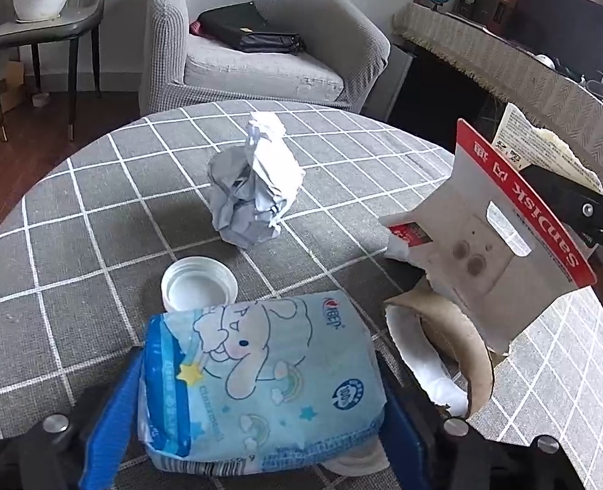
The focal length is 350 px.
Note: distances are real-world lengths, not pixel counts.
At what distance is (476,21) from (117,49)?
5.278 feet

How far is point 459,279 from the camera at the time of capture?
137 mm

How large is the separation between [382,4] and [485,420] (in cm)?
166.7

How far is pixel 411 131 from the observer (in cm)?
149.1

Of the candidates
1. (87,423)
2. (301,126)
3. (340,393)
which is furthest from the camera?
(301,126)

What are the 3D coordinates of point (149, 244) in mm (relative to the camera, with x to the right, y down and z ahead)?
(-71, -1, 155)

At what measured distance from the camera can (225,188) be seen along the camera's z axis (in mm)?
145

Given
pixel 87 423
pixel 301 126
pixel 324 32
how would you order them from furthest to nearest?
1. pixel 324 32
2. pixel 301 126
3. pixel 87 423

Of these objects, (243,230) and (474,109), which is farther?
(474,109)

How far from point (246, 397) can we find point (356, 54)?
108.2 cm

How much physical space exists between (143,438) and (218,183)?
105 mm

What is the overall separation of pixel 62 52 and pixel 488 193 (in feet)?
5.61

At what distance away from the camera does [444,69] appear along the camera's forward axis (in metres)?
1.28

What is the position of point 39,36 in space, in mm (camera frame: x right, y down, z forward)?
(-775, -673, 724)

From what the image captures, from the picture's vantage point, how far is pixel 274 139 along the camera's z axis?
145 mm

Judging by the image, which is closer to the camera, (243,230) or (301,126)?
(243,230)

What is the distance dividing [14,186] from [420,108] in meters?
1.57

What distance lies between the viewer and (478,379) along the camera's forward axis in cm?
12.2

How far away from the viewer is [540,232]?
0.10m

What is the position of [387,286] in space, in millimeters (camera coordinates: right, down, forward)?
(46, 21, 183)

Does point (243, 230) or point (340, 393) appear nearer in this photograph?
point (340, 393)

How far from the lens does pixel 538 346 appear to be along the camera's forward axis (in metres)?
0.19

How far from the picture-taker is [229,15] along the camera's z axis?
1.03 metres
